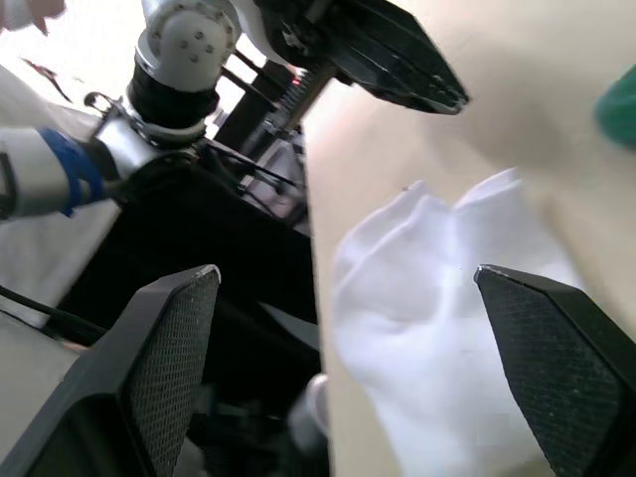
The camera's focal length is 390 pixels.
Tell me the distance between the camera and point (154, 299). Measure in cm. Round it.
7cm.
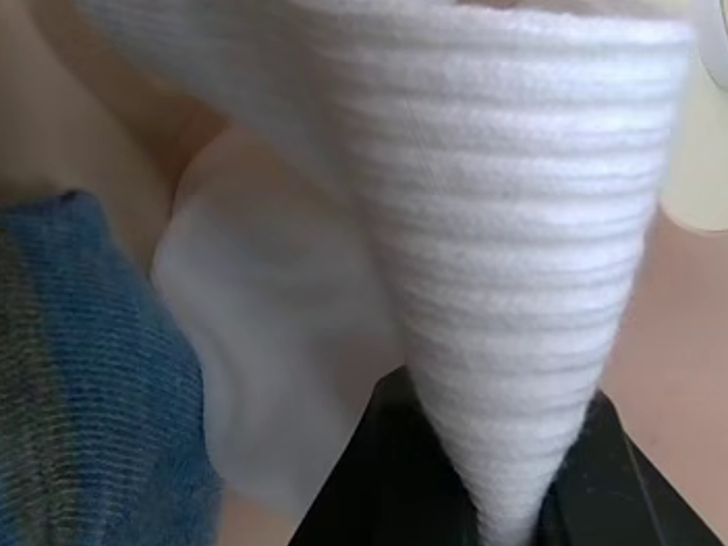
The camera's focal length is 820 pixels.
Tell me the distance between the camera and point (436, 501). Measure in cm. Round it.
6cm.
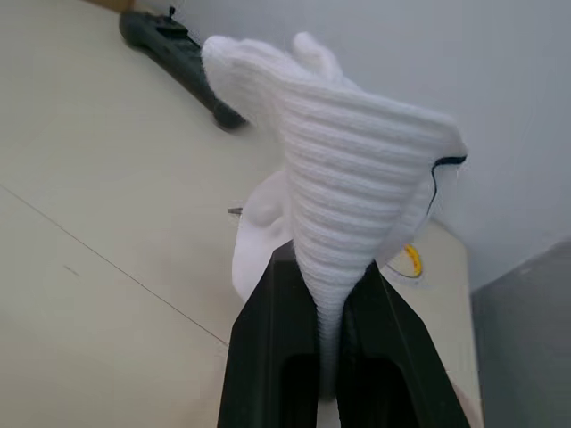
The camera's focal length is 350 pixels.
Tell me the distance between the camera and point (340, 296). Measure in cm. Round it.
6cm.
